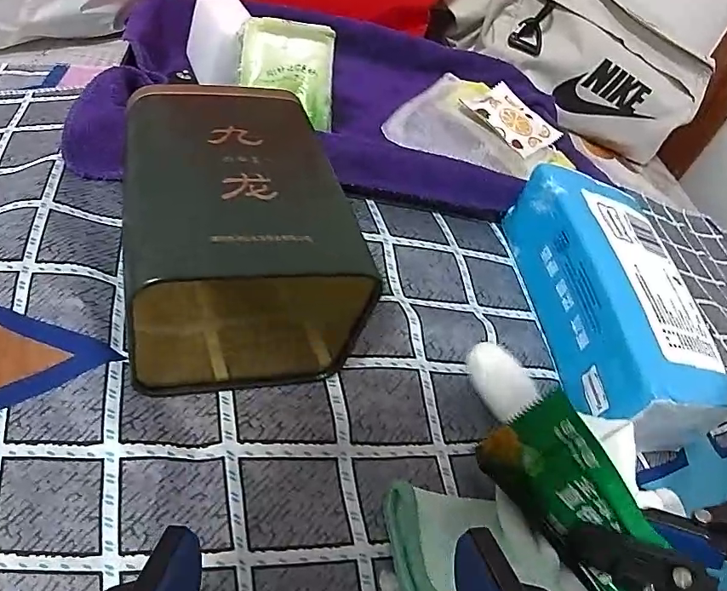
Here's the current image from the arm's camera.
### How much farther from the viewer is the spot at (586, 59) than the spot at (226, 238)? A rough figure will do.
30 centimetres

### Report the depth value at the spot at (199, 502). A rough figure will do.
15 centimetres

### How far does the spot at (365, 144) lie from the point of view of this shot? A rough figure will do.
27 centimetres

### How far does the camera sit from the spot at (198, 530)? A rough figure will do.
15 centimetres

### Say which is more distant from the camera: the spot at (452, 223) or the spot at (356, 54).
the spot at (356, 54)

